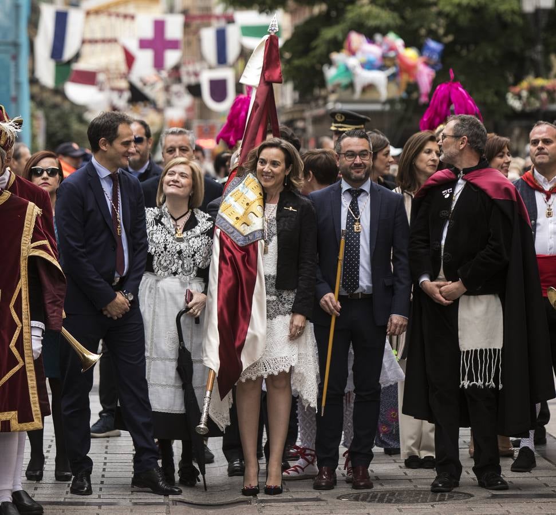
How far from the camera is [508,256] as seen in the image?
13531 millimetres

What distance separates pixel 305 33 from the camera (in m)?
64.6

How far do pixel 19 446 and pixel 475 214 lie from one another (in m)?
3.23

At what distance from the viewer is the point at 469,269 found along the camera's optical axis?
13.4m

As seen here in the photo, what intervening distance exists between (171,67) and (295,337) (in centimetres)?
4021

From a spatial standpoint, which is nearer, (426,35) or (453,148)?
(453,148)

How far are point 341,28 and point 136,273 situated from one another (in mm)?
46498

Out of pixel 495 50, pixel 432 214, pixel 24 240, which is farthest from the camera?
pixel 495 50

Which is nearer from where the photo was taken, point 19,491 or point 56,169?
point 19,491

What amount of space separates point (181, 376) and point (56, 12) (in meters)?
35.3

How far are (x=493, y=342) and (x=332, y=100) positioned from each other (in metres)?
48.4

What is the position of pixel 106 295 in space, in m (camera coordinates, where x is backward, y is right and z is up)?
(-13.36, -1.01, -0.22)

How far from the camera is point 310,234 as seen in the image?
13.9 metres

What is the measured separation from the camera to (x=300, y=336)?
13766 millimetres

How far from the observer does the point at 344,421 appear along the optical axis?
1562cm

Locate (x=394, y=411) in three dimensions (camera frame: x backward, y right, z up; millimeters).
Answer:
(-16406, 845, -1112)

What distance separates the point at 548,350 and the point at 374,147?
11.4 feet

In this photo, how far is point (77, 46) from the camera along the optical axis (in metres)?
48.4

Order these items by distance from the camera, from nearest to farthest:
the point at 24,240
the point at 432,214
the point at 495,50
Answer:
the point at 24,240
the point at 432,214
the point at 495,50

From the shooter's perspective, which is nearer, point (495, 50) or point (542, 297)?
point (542, 297)

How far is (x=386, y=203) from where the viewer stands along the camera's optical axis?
14.3 meters

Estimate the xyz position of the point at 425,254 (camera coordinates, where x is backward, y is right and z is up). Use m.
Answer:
(-13.98, 0.91, 0.02)

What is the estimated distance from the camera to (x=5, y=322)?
1170 centimetres
